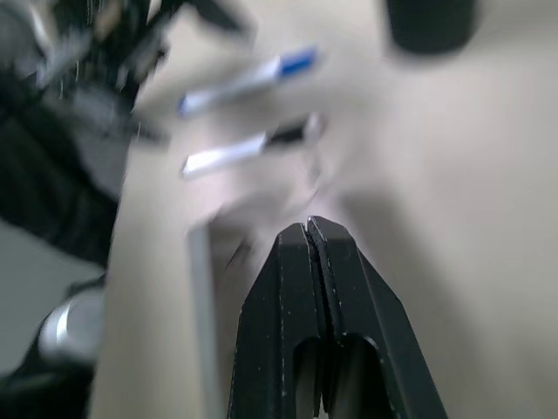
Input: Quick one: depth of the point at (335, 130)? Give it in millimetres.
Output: Approximately 217 millimetres
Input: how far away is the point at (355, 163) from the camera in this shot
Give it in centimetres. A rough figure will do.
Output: Approximately 20 centimetres
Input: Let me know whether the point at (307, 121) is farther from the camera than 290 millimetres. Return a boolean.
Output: False
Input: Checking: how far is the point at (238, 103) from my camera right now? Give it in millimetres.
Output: Approximately 272 millimetres
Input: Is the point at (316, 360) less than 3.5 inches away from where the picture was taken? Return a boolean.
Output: True
